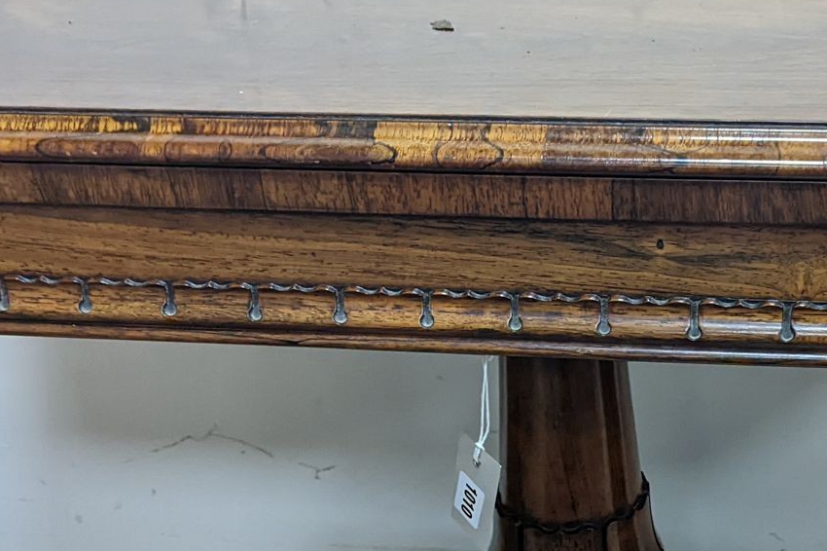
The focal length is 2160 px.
<question>What's the white paper auction tag @ [477, 466]'s width?
[A] 0.04 m
[B] 0.09 m
[C] 0.03 m
[D] 0.06 m</question>
<answer>[C]</answer>
<question>Determine the length of the white paper auction tag @ [477, 466].
[A] 0.10 m
[B] 0.15 m</question>
<answer>[A]</answer>
